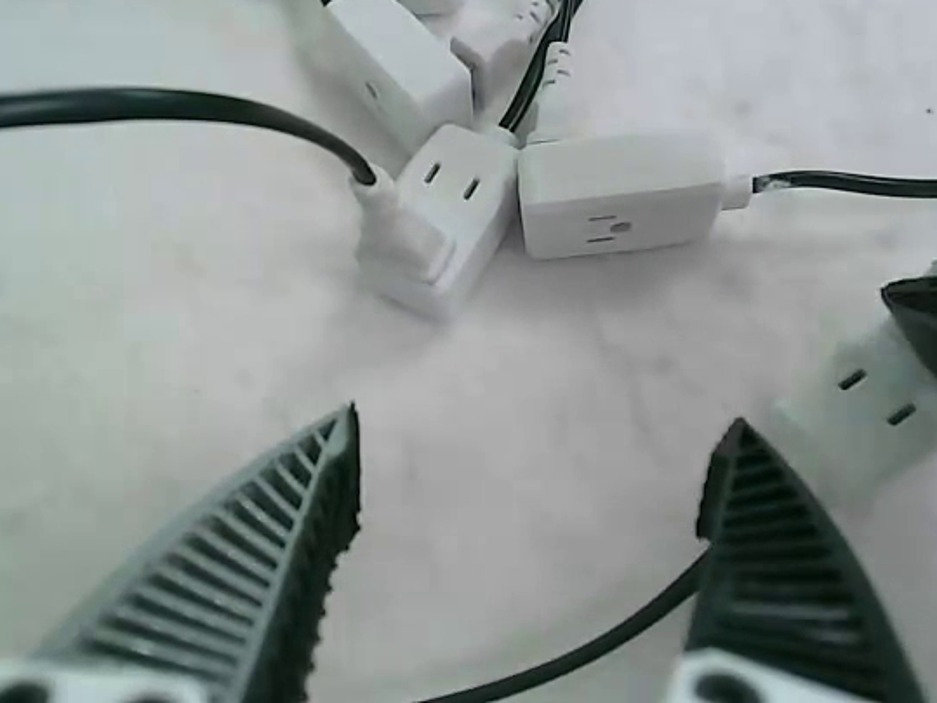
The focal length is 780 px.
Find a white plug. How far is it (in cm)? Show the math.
Location: (458, 185)
Opposite edges: (391, 298), (494, 137)
Size in the image = √((494 − 391)² + (298 − 137)²) = 191 px
Physical size ≈ 5.2 cm
Distance from the camera = focal length × physical size / size in the image = 780 × 5.2 / 191 = 21.2 cm
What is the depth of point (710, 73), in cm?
22.9
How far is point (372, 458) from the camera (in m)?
0.200
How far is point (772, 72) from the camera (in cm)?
22.5
